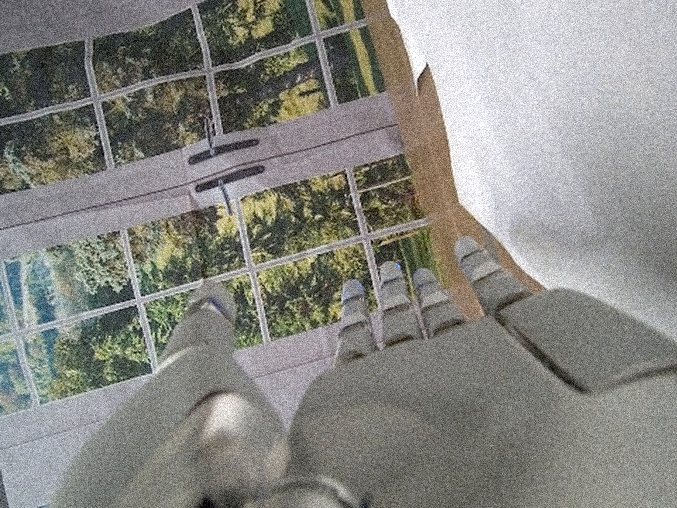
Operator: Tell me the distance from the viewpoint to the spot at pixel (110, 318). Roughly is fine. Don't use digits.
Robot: Five hundred forty-nine millimetres
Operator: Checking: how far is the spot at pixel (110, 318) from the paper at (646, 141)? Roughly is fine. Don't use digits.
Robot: Six hundred seventy-two millimetres
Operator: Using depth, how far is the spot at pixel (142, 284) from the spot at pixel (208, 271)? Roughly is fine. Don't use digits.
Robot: One hundred eleven millimetres
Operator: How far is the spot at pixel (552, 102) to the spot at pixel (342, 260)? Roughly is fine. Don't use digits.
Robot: Four hundred seventeen millimetres
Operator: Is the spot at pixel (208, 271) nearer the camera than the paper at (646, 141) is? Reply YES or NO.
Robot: NO
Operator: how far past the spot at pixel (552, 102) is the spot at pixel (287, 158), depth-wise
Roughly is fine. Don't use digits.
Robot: Four hundred nineteen millimetres
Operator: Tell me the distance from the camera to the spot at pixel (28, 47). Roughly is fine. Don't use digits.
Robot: Five hundred ninety-three millimetres
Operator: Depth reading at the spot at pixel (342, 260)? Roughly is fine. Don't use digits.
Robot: Five hundred twenty-seven millimetres
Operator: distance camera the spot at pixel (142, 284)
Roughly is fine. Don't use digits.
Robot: Five hundred forty-nine millimetres
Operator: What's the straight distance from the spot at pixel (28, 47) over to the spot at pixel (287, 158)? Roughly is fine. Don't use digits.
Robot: Four hundred ninety-four millimetres
